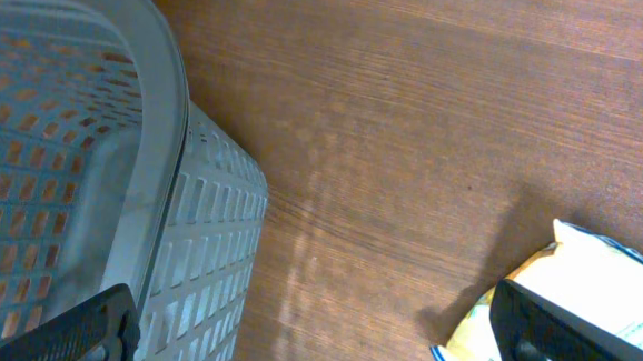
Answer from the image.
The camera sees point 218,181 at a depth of 23.8 cm.
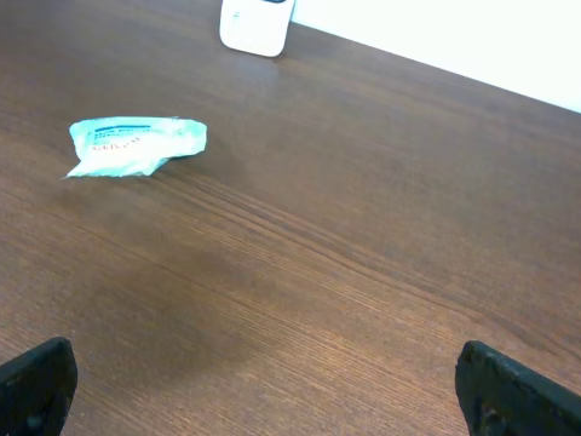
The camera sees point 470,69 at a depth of 60.7 cm.
